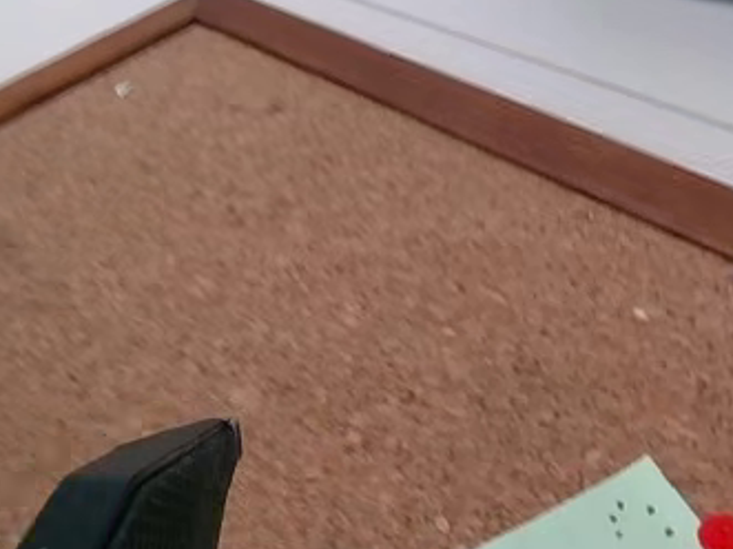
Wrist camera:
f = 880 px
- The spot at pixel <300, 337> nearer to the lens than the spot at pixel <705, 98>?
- yes
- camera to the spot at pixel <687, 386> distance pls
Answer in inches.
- approximately 5.7 inches
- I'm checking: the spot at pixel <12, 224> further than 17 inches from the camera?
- no
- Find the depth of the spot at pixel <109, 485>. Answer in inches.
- approximately 3.0 inches
